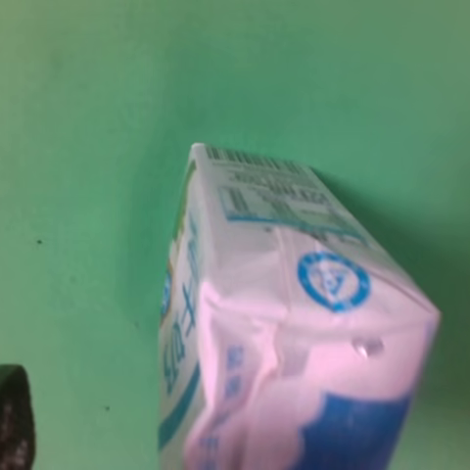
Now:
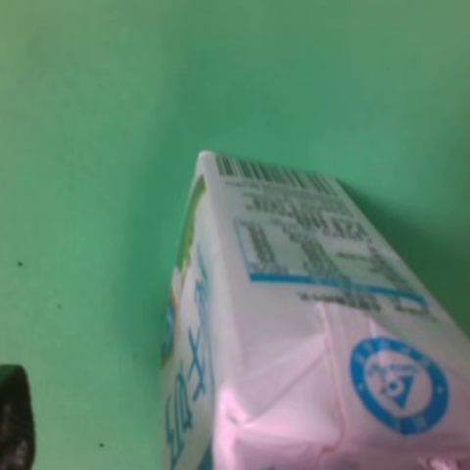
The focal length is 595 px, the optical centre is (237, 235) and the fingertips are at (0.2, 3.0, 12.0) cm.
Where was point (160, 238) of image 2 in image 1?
[158, 220]
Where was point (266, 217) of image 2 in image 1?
[245, 185]
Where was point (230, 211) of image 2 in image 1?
[215, 181]
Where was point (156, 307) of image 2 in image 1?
[155, 282]
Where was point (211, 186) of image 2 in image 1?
[202, 167]
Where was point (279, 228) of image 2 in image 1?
[254, 192]
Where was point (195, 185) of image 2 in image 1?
[188, 169]
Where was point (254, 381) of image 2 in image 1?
[225, 276]
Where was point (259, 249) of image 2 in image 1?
[237, 203]
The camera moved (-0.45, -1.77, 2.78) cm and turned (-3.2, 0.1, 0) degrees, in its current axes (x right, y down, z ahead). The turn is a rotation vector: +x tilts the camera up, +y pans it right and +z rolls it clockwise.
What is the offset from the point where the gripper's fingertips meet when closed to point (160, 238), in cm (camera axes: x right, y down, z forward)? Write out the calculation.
Same point in image 1: (158, 220)
Lens distortion: small
With the camera's turn undone = (158, 220) rotated by (3.2, -0.1, 0) degrees = (157, 187)
Disparity in y = 187 - 238 = -51 px
Pixels from centre = 187 - 235 = -48 px
Depth = (focal length · move down - pixels from centre · move ahead) / disparity = (595 · (-1.77) - (-48) · 2.78) / (-51) = (-1053.15 - (-133.44)) / (-51) = -919.71 / (-51) = 18.0 cm
Right of the camera = (x - centre x) · depth / focal length = (160 - 237) · 18.0 / 595 = -2.3 cm
Down from the camera = (y - centre y) · depth / focal length = (238 - 235) · 18.0 / 595 = 0.1 cm
Offset = (right, down, depth) - fingertips = (-2.3, 0.1, 18.0) - (0.2, 3.0, 12.0) = (-2.5, -2.9, 6.0) cm
Is that point where the fingertips would close? no
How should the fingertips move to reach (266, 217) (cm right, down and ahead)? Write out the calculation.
Same point in image 1: (245, 185)
Lens distortion: small
With the camera's turn undone = (245, 185) rotated by (3.2, -0.1, 0) degrees = (244, 151)
Disparity in y = 151 - 217 = -66 px
Pixels from centre = 151 - 235 = -84 px
Depth = (focal length · move down - pixels from centre · move ahead) / disparity = (595 · (-1.77) - (-84) · 2.78) / (-66) = (-1053.15 - (-233.52)) / (-66) = -819.63 / (-66) = 12.4 cm
Right of the camera = (x - centre x) · depth / focal length = (266 - 237) · 12.4 / 595 = 0.6 cm
Down from the camera = (y - centre y) · depth / focal length = (217 - 235) · 12.4 / 595 = -0.4 cm
Offset = (right, down, depth) - fingertips = (0.6, -0.4, 12.4) - (0.2, 3.0, 12.0) = (0.4, -3.4, 0.4) cm
Is that point where the fingertips would close? no
